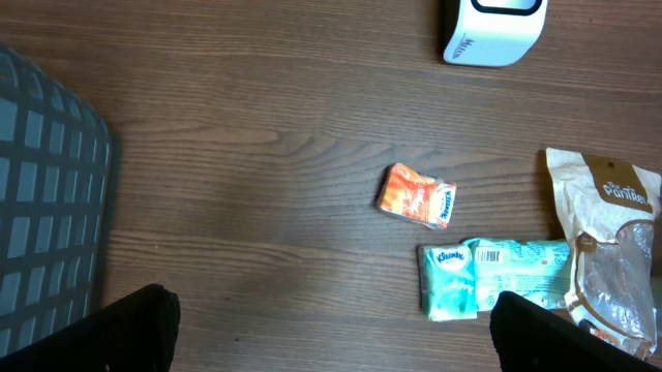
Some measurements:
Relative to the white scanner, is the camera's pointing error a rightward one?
no
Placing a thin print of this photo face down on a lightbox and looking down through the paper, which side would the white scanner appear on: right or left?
left
